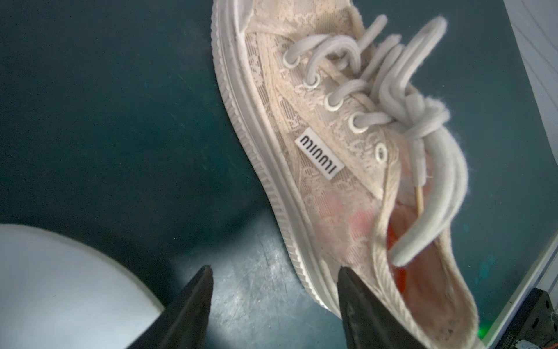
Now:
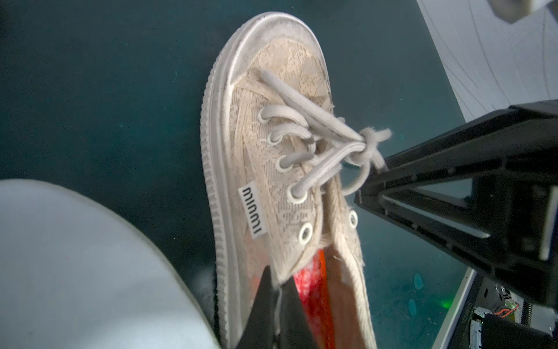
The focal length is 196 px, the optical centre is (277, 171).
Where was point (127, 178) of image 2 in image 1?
[93, 208]
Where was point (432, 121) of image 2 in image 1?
[483, 106]
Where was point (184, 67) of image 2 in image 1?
[151, 74]
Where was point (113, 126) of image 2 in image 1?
[74, 152]
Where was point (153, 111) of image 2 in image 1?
[118, 130]
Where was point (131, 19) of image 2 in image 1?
[86, 21]
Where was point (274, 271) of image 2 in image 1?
moved
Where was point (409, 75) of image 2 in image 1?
[455, 47]
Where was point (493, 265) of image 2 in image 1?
moved
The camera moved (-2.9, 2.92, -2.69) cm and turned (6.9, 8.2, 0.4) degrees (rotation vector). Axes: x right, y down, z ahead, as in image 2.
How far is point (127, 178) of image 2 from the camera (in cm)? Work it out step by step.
Match in image 1: (93, 208)
Lens distortion: small
Without the rotation = (93, 208) rotated by (-6.9, -8.2, -0.4) degrees = (24, 244)
Shift in x = 24 - 127 = -103 px
Pixels from centre = 24 - 277 = -253 px
Depth = (focal length × move right - pixels from centre × move ahead) / shift = (196 × (-2.9) - (-253) × (-2.69)) / (-103) = (-568.4 - 680.57) / (-103) = -1248.97 / (-103) = 12.1 cm
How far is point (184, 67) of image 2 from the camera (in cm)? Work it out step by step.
Match in image 1: (151, 74)
Lens distortion: small, but non-square pixels can throw off triangulation
Depth by eye ≈ 14.5 cm
